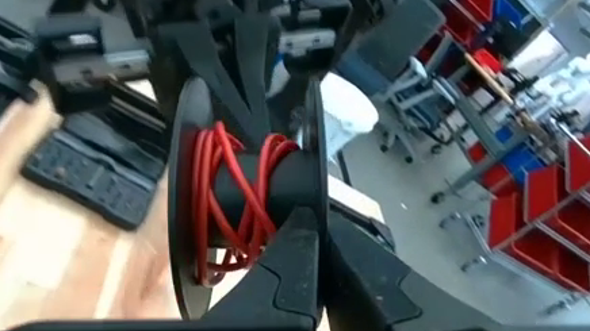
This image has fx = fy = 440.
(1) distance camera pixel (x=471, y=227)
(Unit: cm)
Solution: 339.3
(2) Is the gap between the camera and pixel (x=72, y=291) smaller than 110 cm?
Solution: Yes
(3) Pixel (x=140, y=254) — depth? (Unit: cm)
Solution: 53.6
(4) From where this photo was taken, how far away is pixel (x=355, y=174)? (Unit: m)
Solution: 3.103
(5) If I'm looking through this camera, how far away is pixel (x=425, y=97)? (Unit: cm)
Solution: 373.9
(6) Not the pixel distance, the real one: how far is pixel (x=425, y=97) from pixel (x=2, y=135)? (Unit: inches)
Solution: 140.9
